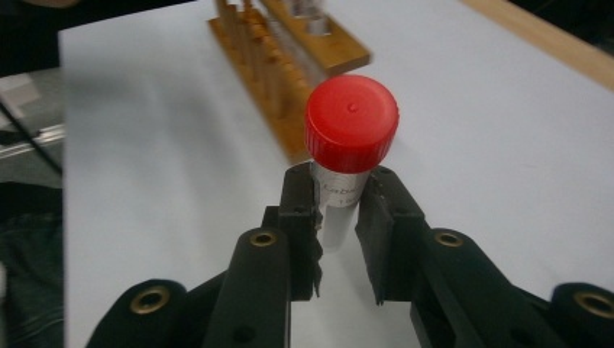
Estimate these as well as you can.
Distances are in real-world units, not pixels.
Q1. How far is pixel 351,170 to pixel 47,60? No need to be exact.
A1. Approx. 1510 mm

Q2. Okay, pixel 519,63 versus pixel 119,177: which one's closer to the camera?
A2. Pixel 119,177

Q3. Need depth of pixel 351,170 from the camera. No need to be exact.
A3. Approx. 63 mm

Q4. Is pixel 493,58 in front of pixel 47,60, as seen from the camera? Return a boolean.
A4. True

